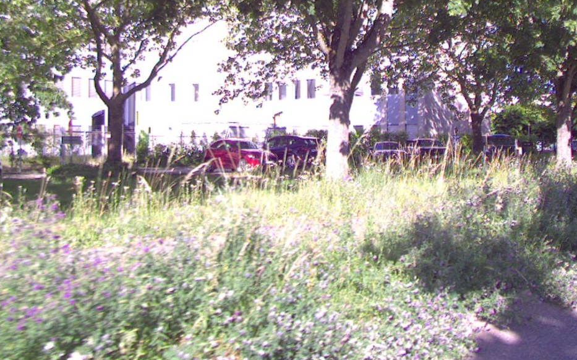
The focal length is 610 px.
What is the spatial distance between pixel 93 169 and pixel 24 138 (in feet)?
44.1

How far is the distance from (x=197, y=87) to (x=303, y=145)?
4750 centimetres

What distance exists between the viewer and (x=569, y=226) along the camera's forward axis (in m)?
6.62

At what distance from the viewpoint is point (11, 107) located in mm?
31705

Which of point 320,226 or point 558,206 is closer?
point 558,206

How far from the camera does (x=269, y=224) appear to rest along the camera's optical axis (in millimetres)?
9277

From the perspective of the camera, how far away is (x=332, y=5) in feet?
49.2

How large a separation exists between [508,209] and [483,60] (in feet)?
38.4

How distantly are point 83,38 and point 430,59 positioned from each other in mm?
24694

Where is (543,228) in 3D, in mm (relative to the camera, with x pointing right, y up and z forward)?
(2818, -512, 6799)

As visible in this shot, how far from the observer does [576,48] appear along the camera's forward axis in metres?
19.1

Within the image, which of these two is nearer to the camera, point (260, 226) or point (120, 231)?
point (120, 231)

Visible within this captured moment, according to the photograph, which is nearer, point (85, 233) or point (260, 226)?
point (85, 233)

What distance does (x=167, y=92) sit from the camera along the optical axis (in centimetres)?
6376

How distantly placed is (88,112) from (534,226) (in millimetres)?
56730

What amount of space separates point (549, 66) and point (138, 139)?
25319mm

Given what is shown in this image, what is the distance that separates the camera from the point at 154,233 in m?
8.15

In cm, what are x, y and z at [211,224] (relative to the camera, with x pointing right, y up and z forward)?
(-111, -60, 890)

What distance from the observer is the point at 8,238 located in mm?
6926

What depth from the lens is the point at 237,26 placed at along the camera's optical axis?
95.4ft

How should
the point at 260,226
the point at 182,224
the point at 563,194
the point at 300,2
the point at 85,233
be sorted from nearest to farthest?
the point at 563,194
the point at 85,233
the point at 182,224
the point at 260,226
the point at 300,2

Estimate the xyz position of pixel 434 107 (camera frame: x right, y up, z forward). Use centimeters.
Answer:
(1254, 602, 5244)

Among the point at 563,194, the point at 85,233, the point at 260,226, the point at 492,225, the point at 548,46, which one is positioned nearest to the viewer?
the point at 492,225
